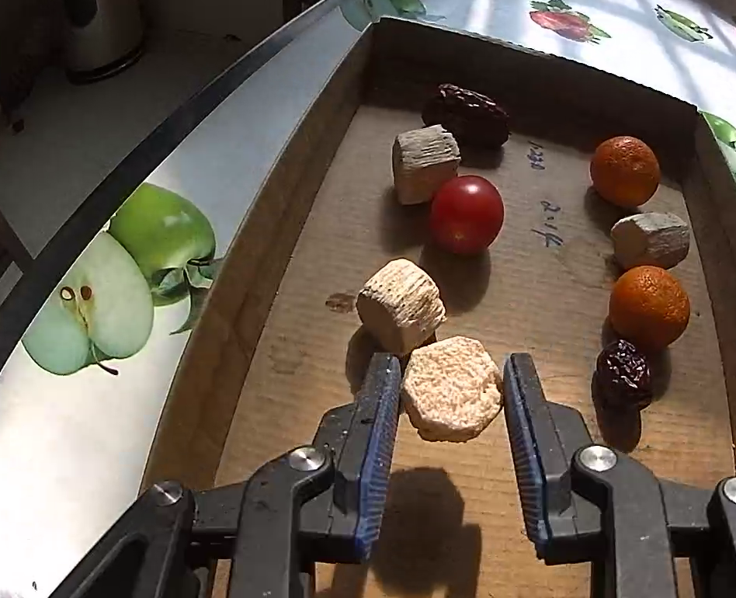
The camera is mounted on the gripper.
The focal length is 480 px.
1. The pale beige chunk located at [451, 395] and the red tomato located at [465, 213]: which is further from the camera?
the red tomato
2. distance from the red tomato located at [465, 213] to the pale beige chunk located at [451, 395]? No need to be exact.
3 in
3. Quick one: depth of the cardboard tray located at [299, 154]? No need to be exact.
7 in
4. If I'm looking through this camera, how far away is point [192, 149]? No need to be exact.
8 in
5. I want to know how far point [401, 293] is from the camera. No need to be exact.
6 in
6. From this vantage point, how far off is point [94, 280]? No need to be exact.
6 in
